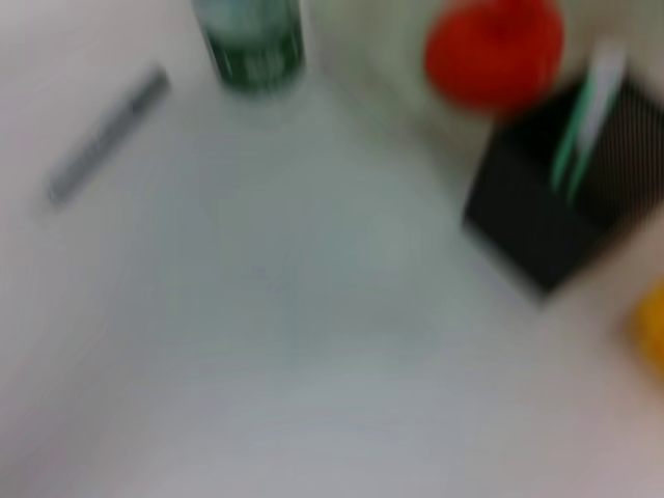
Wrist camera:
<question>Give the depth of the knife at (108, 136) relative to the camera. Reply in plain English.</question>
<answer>The z-distance from the camera to the knife at (108, 136) is 39.1 centimetres.</answer>
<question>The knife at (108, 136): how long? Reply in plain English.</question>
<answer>The longest measurement of the knife at (108, 136) is around 10.6 centimetres.</answer>
